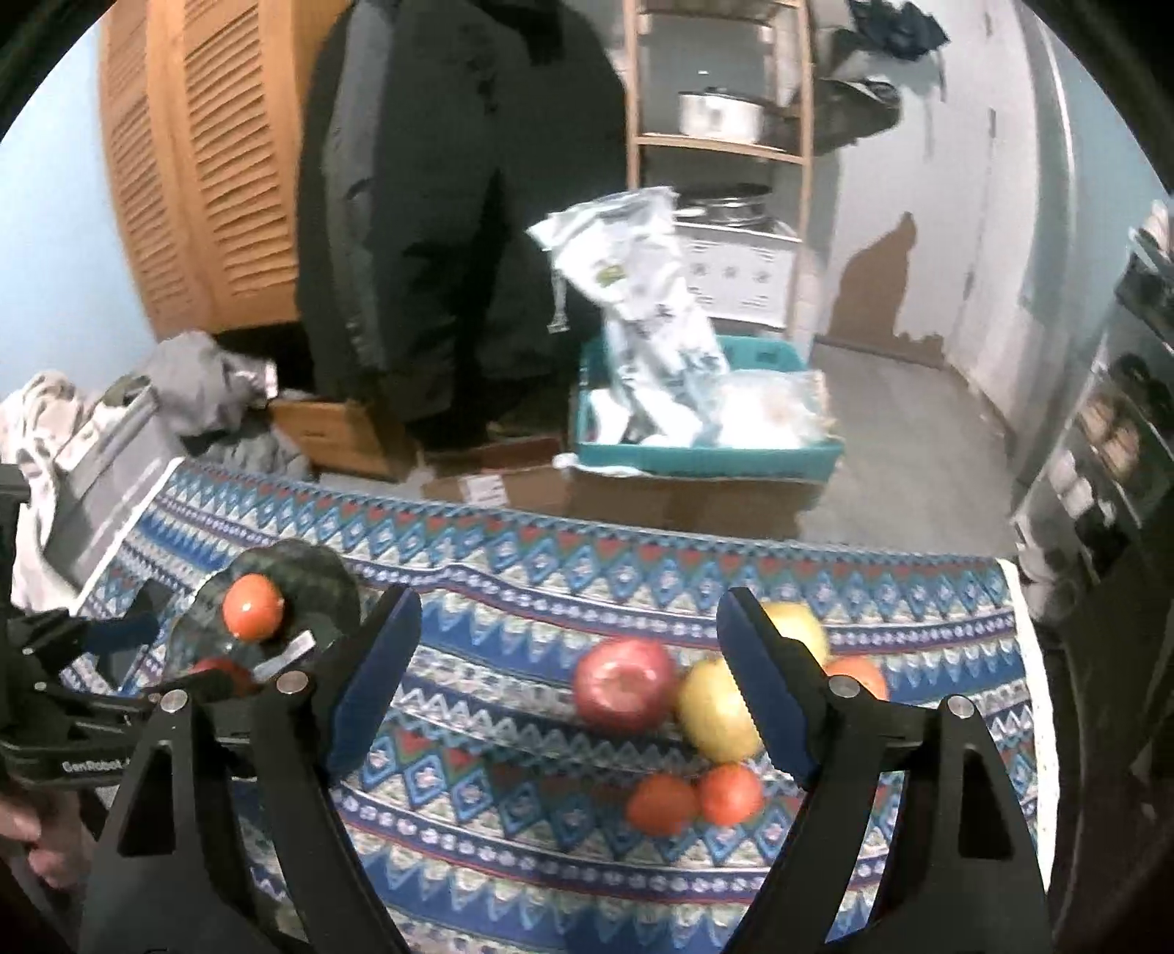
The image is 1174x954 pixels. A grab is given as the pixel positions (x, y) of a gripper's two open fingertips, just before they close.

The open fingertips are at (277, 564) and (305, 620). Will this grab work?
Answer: No

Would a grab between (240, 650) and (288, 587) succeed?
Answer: Yes

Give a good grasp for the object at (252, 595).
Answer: [[233, 639], [285, 589]]

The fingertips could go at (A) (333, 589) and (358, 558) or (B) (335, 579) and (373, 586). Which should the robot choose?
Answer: A

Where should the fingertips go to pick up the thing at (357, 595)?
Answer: [[340, 596], [369, 573]]

